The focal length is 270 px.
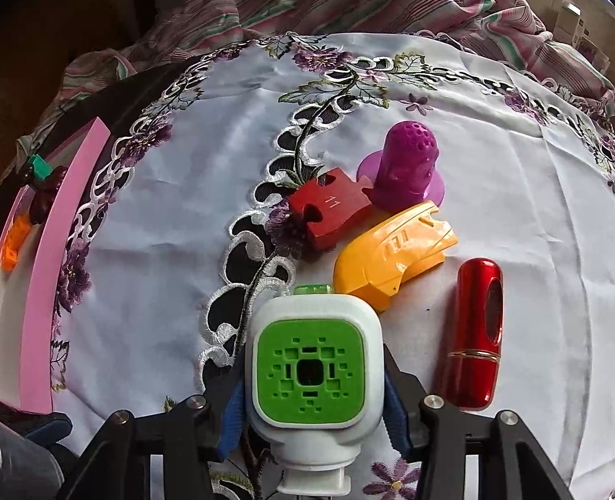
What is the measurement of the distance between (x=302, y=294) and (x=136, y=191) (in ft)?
0.56

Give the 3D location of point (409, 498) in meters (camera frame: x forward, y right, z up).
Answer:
(0.078, 0.048, -0.115)

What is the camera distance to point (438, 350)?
0.11 meters

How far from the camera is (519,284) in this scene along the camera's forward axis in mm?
122

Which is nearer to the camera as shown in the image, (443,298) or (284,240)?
(443,298)

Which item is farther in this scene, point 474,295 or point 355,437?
point 474,295

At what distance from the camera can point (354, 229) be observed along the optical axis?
14.7cm

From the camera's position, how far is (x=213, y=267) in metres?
0.14

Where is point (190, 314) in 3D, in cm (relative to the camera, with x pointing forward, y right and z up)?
(13.2, -6.4, -3.4)

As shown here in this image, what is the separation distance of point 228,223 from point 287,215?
0.04 m

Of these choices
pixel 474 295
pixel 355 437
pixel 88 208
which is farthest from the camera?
pixel 88 208

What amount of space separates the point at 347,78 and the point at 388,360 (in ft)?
0.80

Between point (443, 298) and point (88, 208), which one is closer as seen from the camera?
point (443, 298)

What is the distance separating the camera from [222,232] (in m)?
0.15

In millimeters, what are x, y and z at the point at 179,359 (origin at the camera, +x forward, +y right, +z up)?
(121, -68, -56)

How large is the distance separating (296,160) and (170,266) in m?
0.10

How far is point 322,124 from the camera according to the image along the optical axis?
0.621 ft

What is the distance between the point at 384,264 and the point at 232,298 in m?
0.08

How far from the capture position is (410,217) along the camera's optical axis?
0.12 m

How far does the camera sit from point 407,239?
116 mm

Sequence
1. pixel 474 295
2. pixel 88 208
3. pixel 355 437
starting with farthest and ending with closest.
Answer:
pixel 88 208, pixel 474 295, pixel 355 437

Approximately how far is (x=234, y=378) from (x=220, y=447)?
0.100ft

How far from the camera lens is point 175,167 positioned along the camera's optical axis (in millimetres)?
185
